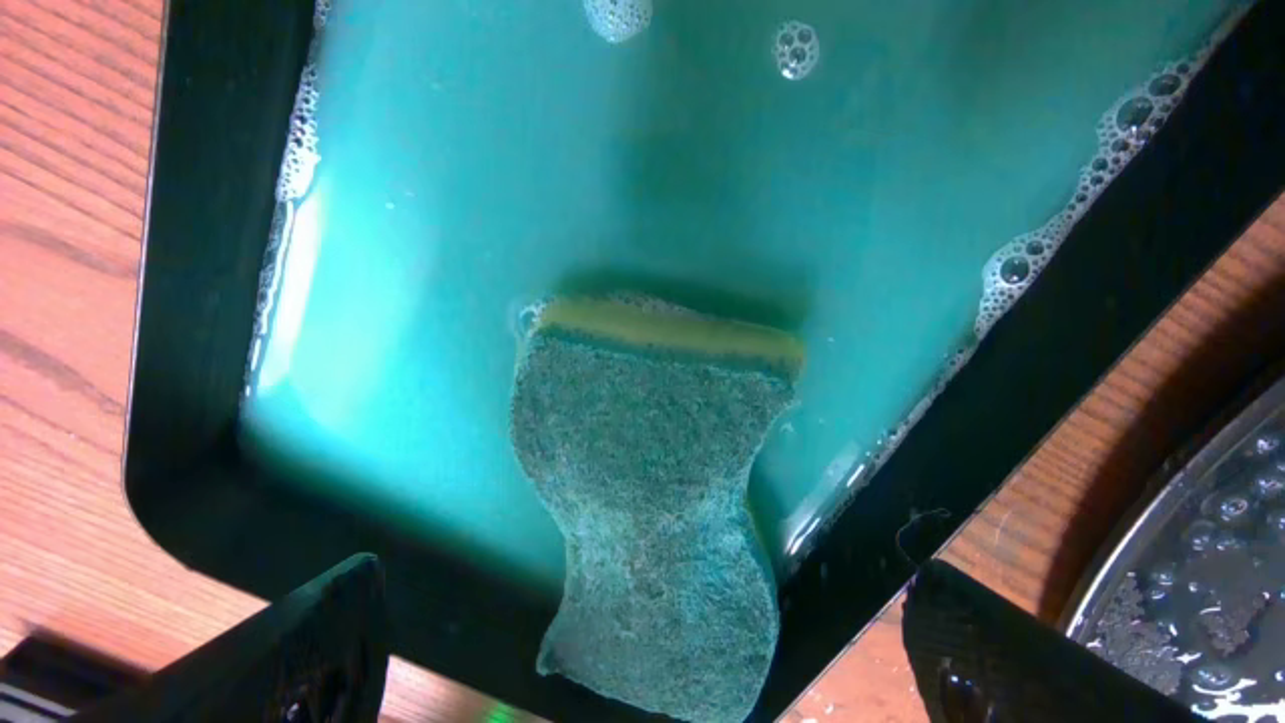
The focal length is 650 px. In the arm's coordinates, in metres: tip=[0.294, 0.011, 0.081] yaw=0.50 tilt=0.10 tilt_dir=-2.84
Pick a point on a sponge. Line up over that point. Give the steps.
Sponge: pixel (653, 388)
Where the gripper would land: (670, 394)
Gap right in the picture ~ -0.004 m
Gap up in the picture ~ 0.001 m
Picture right, in the arm's axes = (cos(yaw), sin(yaw)) = (cos(0.50), sin(0.50)) = (0.878, 0.479)
Picture up, in the arm's axes = (-sin(yaw), cos(yaw)) = (-0.479, 0.878)
Move = gap right * picture right + gap up * picture up = -0.004 * (0.878, 0.479) + 0.001 * (-0.479, 0.878) = (-0.004, -0.001) m
Goal = tip + move = (0.294, 0.011) + (-0.004, -0.001) = (0.290, 0.010) m
Length of the move = sqrt((-0.004)**2 + (-0.001)**2) = 0.004 m
Lined up already (within 0.02 m)? 0.004 < 0.02, so yes
